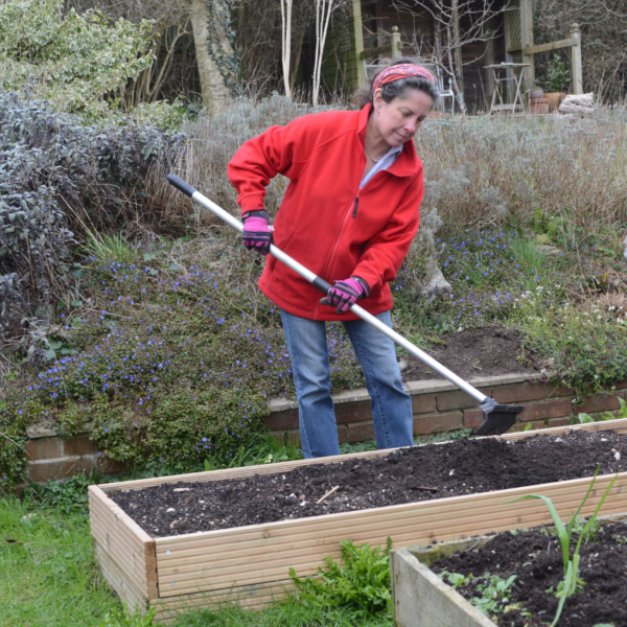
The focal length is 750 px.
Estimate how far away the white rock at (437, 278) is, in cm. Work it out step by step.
Edges: (436, 261), (436, 293)
Real size ≈ 19.8 cm
Size in pixels = 293 - 261 = 32 px
Depth = focal length × real size / size in pixels = 750 × 19.8 / 32 = 464.1 cm
